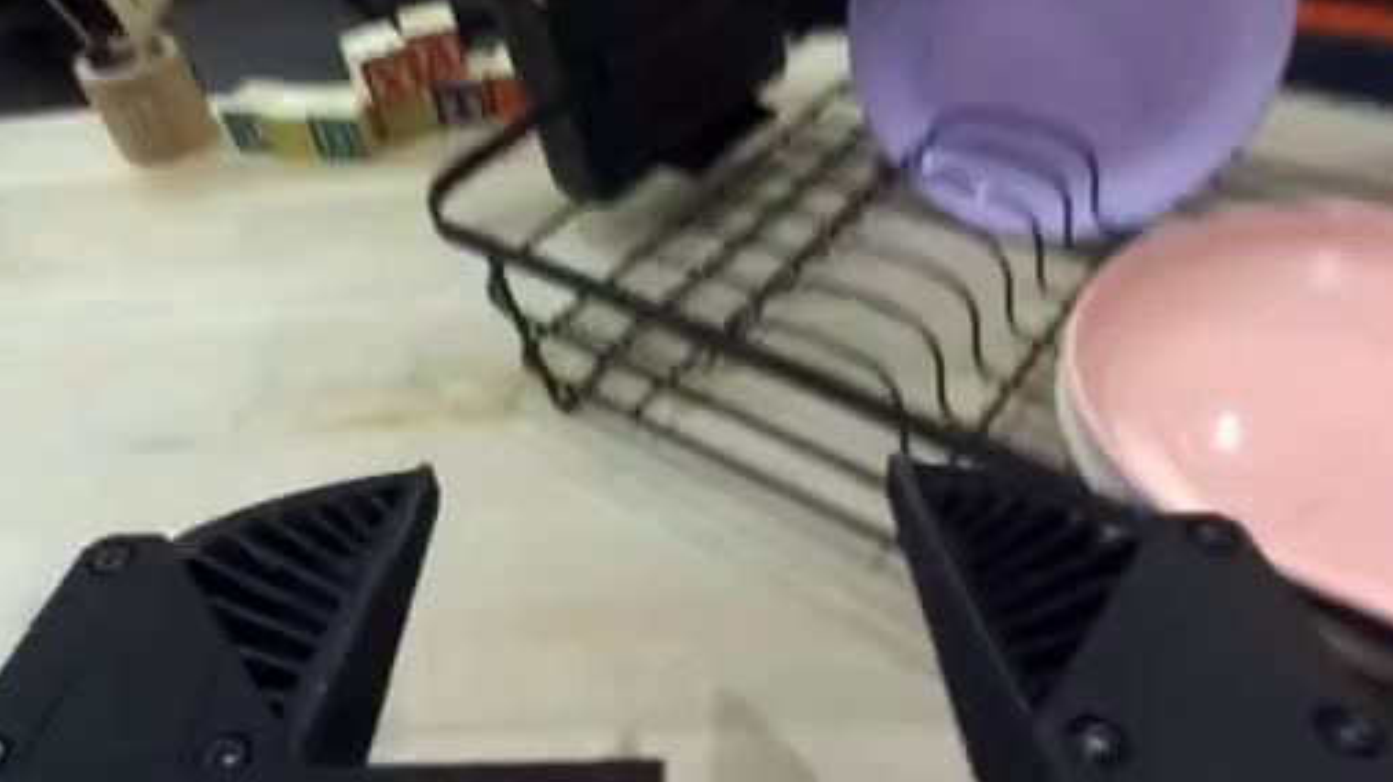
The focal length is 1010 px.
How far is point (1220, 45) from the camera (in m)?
0.386
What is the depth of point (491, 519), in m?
0.377
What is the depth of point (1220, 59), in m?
0.387
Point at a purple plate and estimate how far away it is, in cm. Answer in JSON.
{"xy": [1066, 26], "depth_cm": 42.2}
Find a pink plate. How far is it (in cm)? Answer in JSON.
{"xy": [1292, 340], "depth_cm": 34.2}
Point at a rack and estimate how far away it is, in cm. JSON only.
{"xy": [761, 312], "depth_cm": 43.7}
